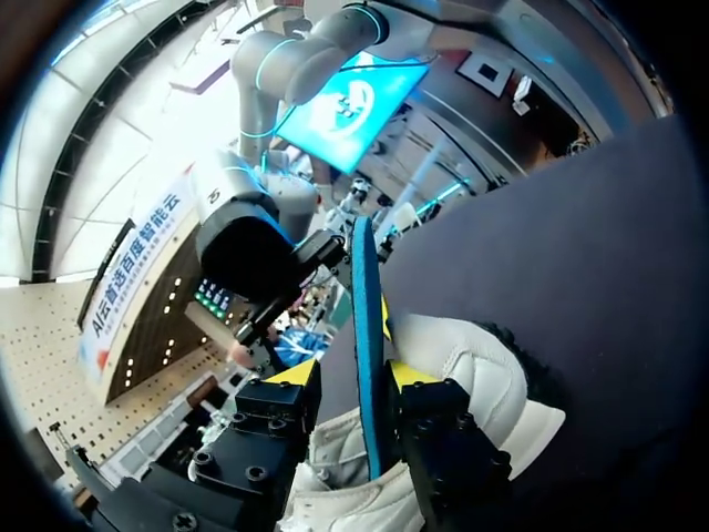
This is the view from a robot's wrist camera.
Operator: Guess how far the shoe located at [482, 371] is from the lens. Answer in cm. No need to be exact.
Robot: 9 cm
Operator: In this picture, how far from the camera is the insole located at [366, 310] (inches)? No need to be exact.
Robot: 4 in
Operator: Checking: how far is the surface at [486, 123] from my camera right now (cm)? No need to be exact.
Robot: 125 cm
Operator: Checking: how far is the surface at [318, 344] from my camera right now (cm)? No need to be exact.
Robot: 148 cm
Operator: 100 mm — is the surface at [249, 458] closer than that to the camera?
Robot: Yes
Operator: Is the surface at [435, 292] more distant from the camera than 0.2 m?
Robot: Yes
